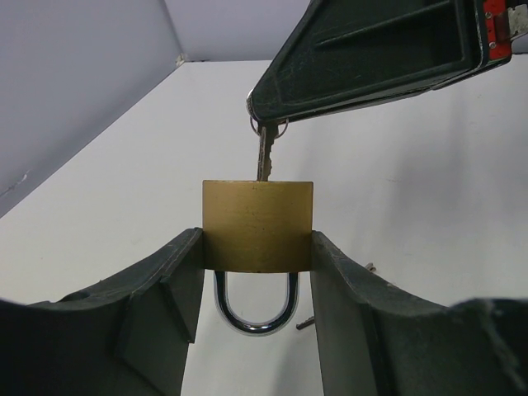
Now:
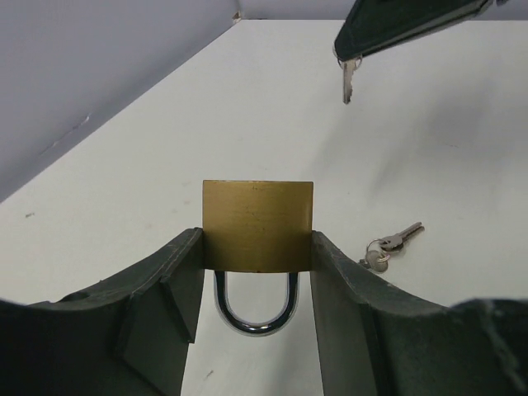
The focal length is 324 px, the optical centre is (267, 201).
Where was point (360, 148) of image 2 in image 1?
hidden
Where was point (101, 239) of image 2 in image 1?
hidden
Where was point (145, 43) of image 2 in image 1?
[85, 93]
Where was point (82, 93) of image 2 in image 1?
[17, 151]
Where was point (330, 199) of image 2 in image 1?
hidden
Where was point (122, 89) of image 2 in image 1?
[63, 142]
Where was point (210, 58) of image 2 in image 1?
[155, 103]
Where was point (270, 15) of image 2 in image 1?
[213, 56]
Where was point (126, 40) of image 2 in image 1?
[64, 91]
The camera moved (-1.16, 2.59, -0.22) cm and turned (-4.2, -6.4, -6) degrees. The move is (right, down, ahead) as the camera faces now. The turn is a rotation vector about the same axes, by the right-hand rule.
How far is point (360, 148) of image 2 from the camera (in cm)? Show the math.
In image 1: hidden, so can't triangulate
Estimated depth: about 35.4 cm
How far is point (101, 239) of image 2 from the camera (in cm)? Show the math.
In image 1: hidden, so can't triangulate
Estimated depth: about 34.6 cm
